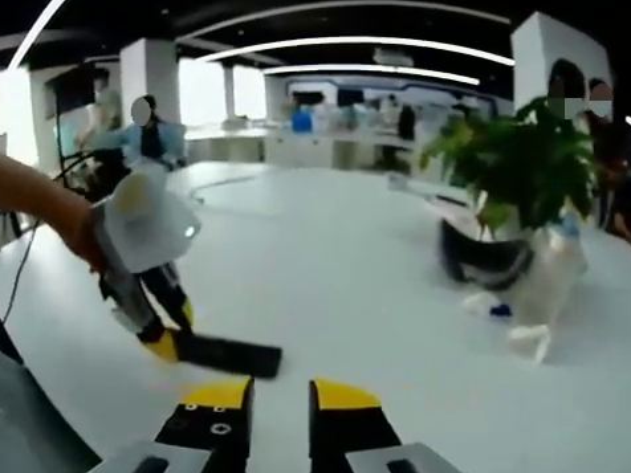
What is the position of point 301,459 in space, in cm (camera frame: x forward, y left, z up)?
(17.8, 0.5, -18.3)

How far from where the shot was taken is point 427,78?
3.816 metres

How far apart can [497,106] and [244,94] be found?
434.2 cm

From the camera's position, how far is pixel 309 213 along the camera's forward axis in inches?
26.51

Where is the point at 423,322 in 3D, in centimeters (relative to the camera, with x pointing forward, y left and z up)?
(33.9, -14.5, -11.1)

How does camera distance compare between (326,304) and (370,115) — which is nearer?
(326,304)

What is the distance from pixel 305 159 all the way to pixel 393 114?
5.222ft

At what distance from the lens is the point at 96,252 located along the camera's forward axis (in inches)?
7.21

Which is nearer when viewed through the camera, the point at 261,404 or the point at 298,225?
the point at 261,404

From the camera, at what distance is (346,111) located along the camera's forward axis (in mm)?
3600

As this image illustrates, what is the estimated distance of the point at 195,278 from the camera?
40.9 cm

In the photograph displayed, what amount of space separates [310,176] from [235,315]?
772 millimetres

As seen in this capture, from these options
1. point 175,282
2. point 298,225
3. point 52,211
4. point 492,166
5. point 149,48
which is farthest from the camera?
point 149,48

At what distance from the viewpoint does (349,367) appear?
0.274 meters

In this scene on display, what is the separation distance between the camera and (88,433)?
0.484ft

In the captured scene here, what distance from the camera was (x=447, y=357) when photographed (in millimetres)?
284

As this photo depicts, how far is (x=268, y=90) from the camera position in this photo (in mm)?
4555

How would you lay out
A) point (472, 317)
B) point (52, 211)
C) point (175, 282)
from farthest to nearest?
point (472, 317) > point (175, 282) > point (52, 211)

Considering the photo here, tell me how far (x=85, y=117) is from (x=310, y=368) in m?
2.678

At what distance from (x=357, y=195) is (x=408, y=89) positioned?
4.070 metres

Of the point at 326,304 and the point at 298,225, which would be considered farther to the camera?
the point at 298,225

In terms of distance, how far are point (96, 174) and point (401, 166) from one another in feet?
10.948

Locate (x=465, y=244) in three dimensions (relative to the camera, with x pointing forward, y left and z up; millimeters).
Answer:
(430, -258, -12)
